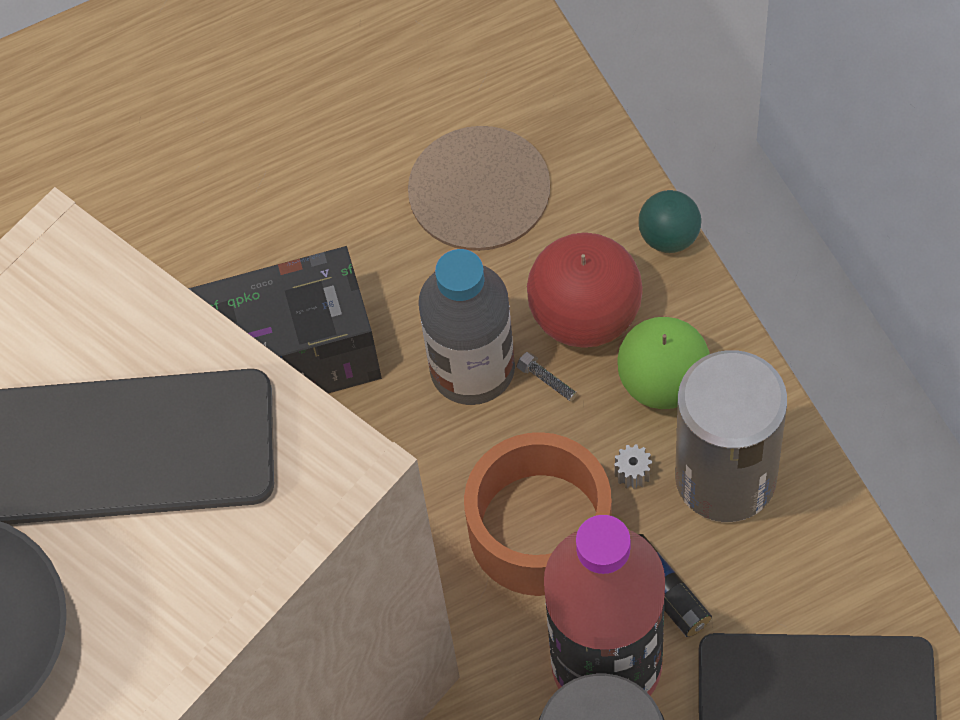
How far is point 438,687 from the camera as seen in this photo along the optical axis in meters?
1.451

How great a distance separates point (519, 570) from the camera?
4.802 feet

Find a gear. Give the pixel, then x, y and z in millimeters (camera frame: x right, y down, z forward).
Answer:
(633, 466), at (99, 69, 1516)

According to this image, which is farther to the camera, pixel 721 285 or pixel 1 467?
pixel 721 285

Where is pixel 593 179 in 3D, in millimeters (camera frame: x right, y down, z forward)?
(79, -126, 1637)

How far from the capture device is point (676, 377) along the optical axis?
151.0 centimetres

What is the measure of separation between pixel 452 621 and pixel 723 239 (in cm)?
96.3

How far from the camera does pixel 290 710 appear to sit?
1.253m

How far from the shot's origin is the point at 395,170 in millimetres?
1650

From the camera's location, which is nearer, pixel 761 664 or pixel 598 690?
pixel 598 690

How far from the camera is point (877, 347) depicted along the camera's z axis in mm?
2308

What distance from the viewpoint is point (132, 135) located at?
66.00 inches

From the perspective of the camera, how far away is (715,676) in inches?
57.40

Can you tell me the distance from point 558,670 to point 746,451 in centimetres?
17.7

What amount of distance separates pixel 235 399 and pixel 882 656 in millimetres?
485

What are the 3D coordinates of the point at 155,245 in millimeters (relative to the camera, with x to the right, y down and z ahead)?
(-226, -80, 1634)

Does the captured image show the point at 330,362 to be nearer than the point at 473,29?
Yes

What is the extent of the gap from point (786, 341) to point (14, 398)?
4.060 ft
